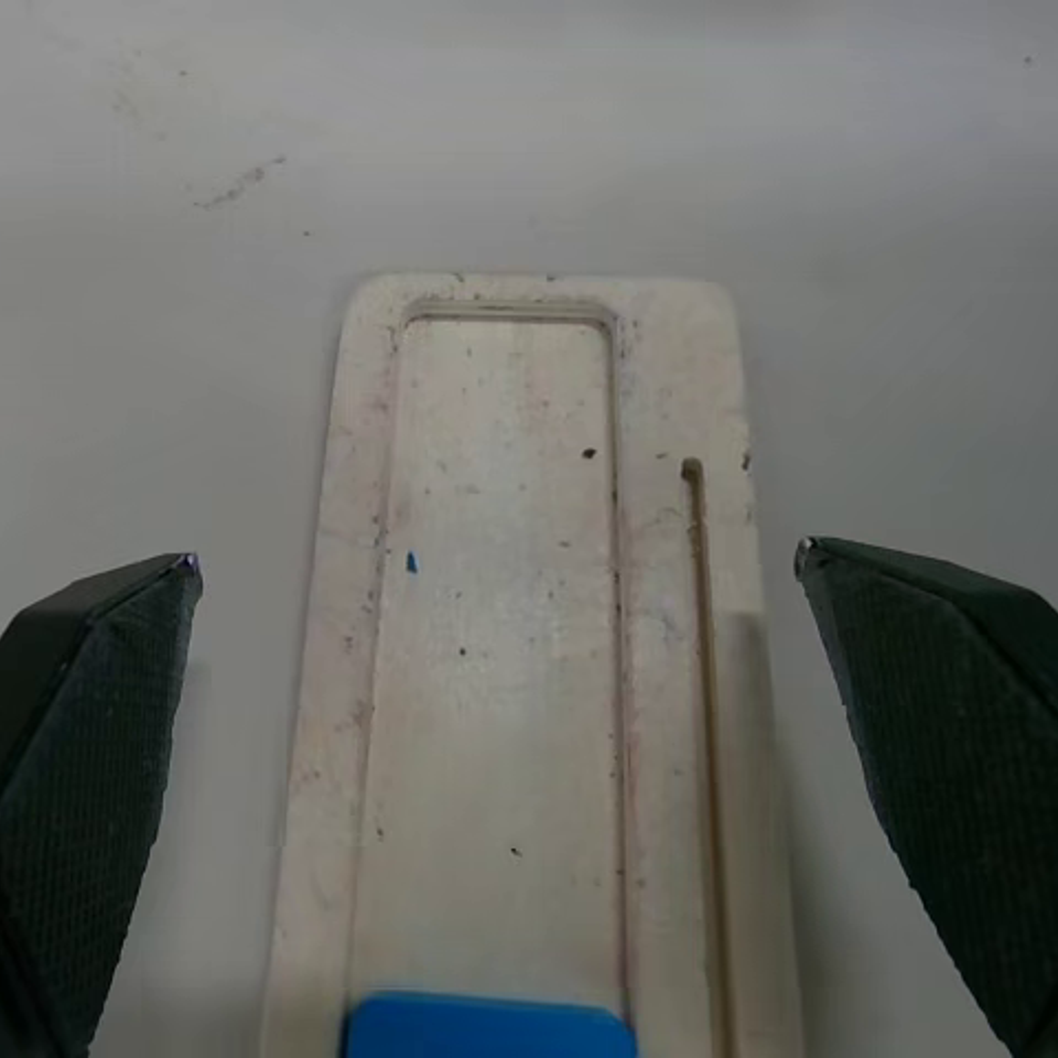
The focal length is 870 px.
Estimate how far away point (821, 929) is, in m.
0.099
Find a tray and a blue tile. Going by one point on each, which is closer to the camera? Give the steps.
Tray: at (499, 664), depth ≈ 11.4 cm
Blue tile: at (490, 1028), depth ≈ 9.2 cm
Depths: 9.2 < 11.4
Answer: blue tile
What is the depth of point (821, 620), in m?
0.095
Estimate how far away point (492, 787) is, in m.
0.108
